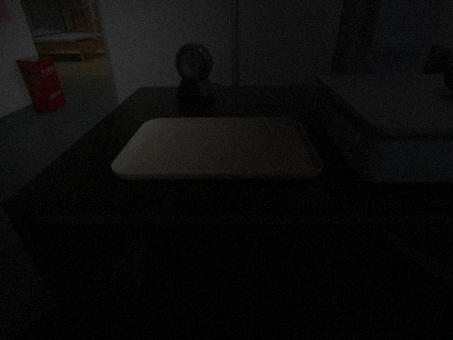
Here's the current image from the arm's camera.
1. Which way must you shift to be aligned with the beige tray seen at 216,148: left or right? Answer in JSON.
{"answer": "left"}
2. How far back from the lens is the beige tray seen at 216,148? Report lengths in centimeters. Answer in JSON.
{"answer_cm": 48}
